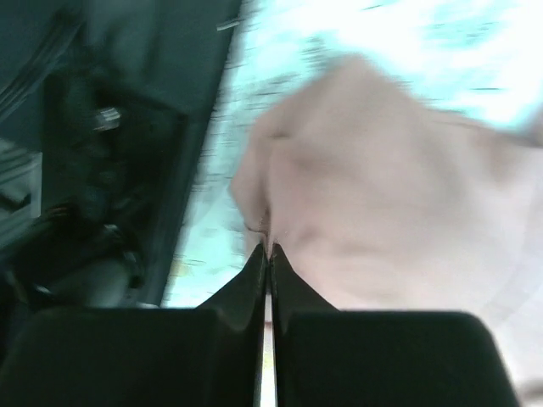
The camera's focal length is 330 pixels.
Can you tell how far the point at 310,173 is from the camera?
166mm, roughly.
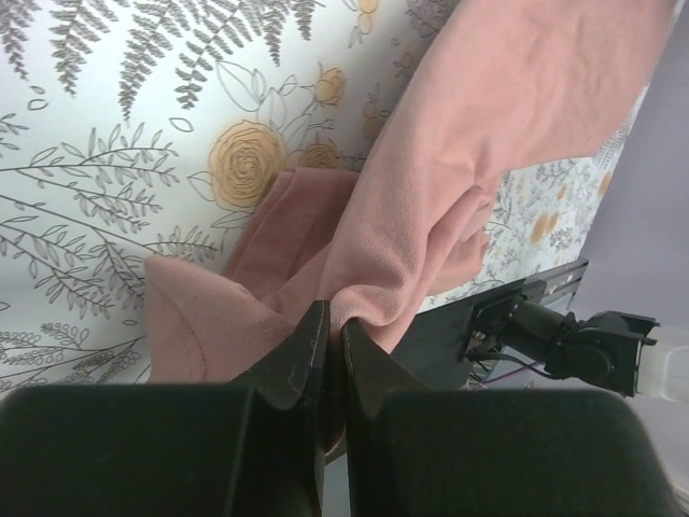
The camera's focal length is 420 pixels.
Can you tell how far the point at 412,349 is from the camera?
376mm, roughly.
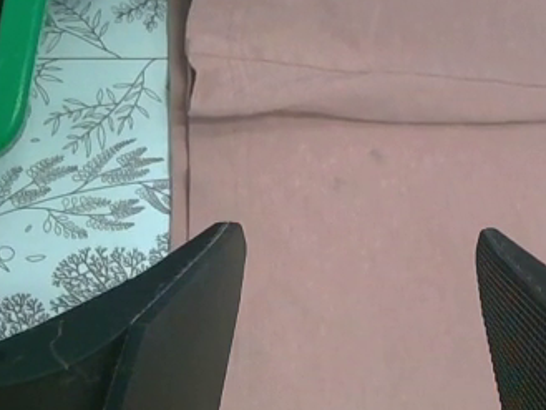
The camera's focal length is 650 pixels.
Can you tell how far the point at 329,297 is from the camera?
295mm, roughly.
